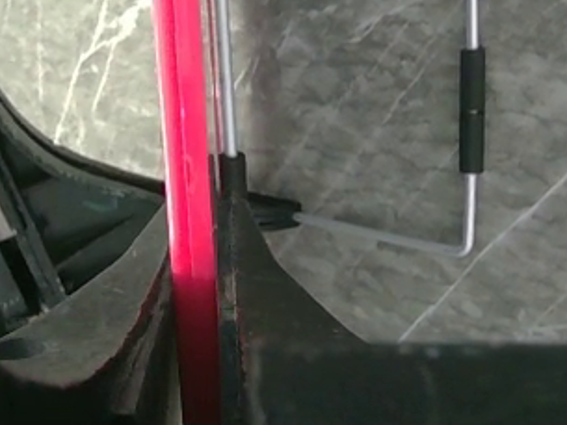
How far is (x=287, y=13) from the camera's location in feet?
1.199

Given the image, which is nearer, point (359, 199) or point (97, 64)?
point (359, 199)

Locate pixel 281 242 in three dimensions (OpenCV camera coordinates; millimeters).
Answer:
(-2, 16, 409)

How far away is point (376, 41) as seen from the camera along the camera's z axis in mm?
335

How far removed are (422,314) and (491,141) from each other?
0.093 m

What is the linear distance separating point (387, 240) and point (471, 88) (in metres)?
0.087

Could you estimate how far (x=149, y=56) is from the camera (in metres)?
0.448

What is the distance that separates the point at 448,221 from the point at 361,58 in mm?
85

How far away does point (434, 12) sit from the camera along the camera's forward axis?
313mm

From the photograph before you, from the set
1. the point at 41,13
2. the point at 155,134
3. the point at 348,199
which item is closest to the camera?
the point at 348,199

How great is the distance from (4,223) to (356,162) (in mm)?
166

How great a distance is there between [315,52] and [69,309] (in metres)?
0.289

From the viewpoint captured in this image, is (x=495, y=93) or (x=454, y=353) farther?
(x=495, y=93)

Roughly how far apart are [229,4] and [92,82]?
0.501ft

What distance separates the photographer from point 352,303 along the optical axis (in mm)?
386

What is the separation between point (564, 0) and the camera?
0.905 feet

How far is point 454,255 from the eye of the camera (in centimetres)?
33.7

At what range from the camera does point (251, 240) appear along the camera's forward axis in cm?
11.4

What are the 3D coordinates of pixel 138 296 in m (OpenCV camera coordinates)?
(-0.019, 0.011, 0.097)

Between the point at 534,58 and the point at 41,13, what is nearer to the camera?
the point at 534,58

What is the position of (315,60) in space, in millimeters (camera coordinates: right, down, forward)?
(16, -76, 362)

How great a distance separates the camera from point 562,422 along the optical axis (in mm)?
33

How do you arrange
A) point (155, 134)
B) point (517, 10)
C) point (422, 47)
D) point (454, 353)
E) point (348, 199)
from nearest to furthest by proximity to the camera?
1. point (454, 353)
2. point (517, 10)
3. point (422, 47)
4. point (348, 199)
5. point (155, 134)
